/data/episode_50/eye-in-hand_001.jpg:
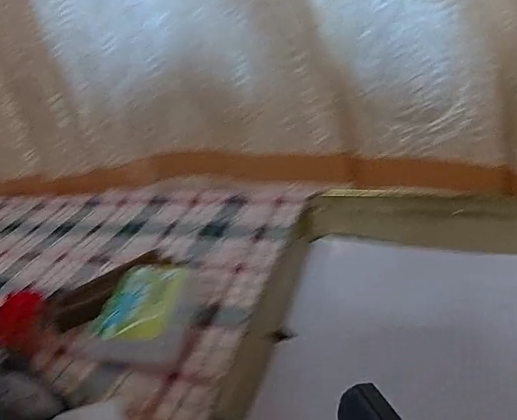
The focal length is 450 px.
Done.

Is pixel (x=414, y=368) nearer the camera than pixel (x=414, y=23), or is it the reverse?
Pixel (x=414, y=368)
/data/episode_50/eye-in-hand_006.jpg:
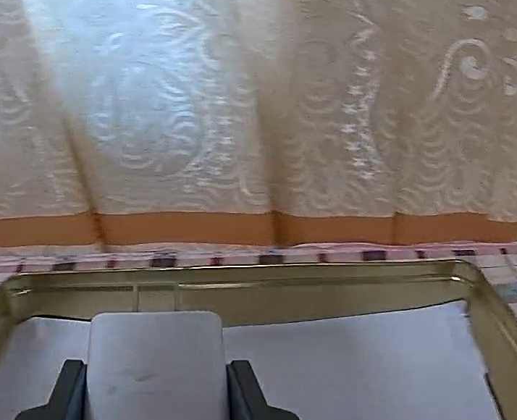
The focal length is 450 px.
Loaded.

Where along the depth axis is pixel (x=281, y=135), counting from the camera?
33.5 centimetres
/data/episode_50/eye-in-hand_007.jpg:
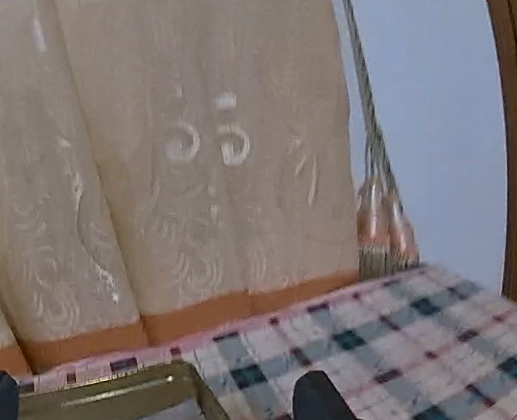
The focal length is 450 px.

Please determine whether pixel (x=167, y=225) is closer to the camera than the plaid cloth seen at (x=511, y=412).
No
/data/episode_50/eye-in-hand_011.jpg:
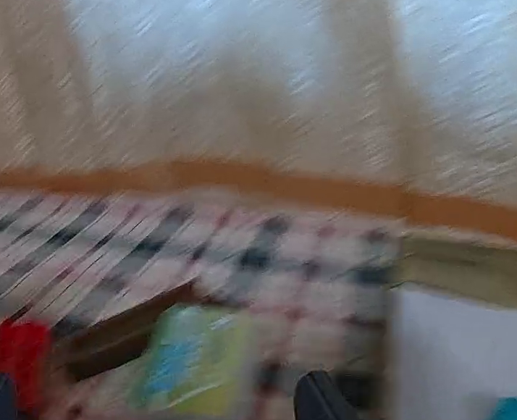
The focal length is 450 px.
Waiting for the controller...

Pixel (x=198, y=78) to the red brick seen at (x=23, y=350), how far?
27.8 centimetres
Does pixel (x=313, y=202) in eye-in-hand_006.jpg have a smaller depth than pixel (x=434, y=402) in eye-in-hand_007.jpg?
No
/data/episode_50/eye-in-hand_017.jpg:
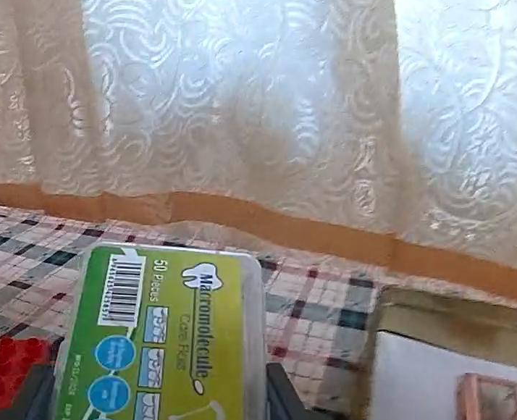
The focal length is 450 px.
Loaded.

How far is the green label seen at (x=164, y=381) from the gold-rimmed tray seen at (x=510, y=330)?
25.3 centimetres
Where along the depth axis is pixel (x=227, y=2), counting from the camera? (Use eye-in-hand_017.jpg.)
36.9 centimetres
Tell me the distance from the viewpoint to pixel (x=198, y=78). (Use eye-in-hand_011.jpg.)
38.6 centimetres
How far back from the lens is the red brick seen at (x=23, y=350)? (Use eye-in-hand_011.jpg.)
19.5 centimetres
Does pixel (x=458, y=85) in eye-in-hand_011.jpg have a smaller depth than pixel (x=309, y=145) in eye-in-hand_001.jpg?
Yes
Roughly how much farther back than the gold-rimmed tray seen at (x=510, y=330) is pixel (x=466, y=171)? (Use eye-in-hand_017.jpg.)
8.1 centimetres
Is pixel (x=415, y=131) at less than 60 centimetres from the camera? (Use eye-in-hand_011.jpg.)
Yes
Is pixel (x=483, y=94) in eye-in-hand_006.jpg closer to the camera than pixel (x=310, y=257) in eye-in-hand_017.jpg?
Yes
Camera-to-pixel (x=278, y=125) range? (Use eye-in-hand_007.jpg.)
33.7 centimetres
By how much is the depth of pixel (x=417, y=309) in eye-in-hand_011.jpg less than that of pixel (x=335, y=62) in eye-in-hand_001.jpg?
12.6 centimetres
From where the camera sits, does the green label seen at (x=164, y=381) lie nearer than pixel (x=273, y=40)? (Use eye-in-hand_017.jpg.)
Yes
